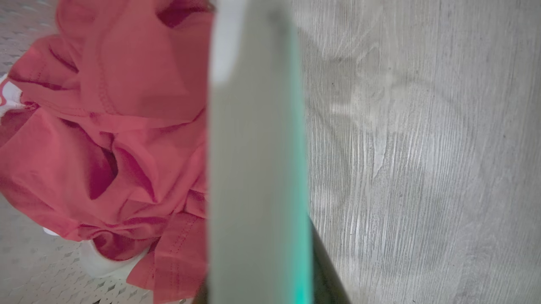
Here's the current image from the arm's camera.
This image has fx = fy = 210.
Camera distance of the point at (458, 14)? [cm] Say it as you would aloud.
Answer:
Twenty-one centimetres
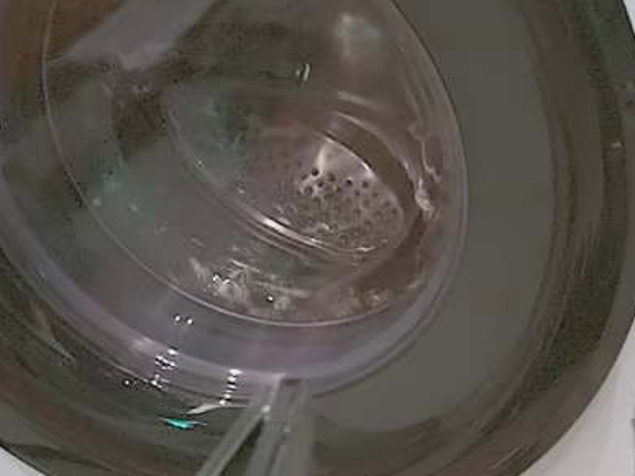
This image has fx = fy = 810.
Camera distance of the point at (117, 184)? [cm] Say it as you would aloud.
Answer:
Fifty-three centimetres
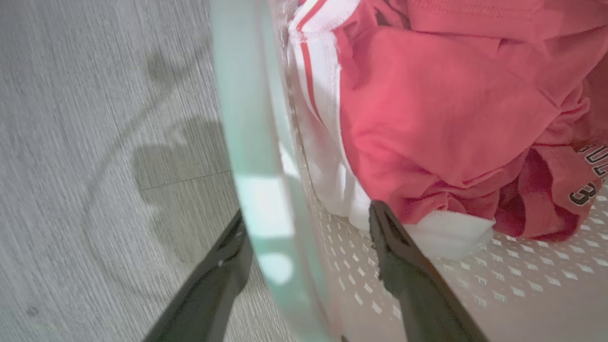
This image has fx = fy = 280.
Camera distance of the point at (566, 243)? [cm] Say it as you would aloud.
Answer:
Sixteen centimetres
